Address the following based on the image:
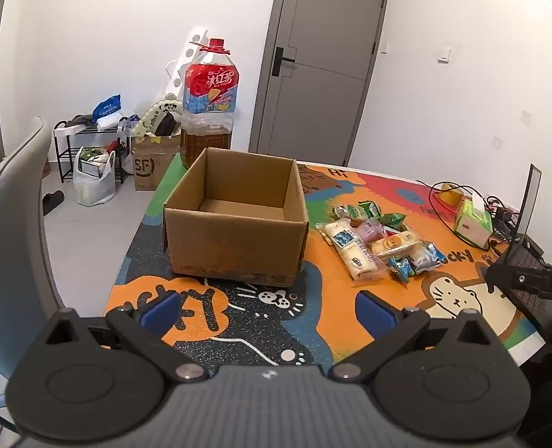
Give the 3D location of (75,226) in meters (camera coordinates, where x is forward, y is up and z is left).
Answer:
(1.351, -0.012, 1.267)

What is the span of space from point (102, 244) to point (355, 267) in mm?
1442

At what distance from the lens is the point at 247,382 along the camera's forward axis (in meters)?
0.05

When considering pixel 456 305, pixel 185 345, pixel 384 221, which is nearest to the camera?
pixel 185 345

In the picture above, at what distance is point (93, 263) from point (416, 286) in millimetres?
1431

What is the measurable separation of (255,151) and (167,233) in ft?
6.36

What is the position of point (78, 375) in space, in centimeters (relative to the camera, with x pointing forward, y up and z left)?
(4.5, -3.7, 4.9)

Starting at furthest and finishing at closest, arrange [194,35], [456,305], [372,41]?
[372,41]
[194,35]
[456,305]

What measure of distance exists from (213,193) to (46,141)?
0.33 meters

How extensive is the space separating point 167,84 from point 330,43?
1264mm

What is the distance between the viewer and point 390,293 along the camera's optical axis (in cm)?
35.9

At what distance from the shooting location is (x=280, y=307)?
0.31 m

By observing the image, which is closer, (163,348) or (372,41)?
(163,348)

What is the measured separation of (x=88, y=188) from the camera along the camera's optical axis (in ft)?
4.83

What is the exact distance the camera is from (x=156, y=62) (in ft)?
5.13

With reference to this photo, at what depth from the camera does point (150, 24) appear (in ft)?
4.52

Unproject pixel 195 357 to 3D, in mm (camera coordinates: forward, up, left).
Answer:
(236, -133, 80)

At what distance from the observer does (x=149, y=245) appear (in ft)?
1.16

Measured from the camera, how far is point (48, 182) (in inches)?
65.92

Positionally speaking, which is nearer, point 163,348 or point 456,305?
point 163,348

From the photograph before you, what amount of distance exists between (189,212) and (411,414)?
0.26 metres

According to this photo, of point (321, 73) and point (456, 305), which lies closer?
point (456, 305)

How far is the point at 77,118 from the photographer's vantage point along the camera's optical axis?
5.098 feet
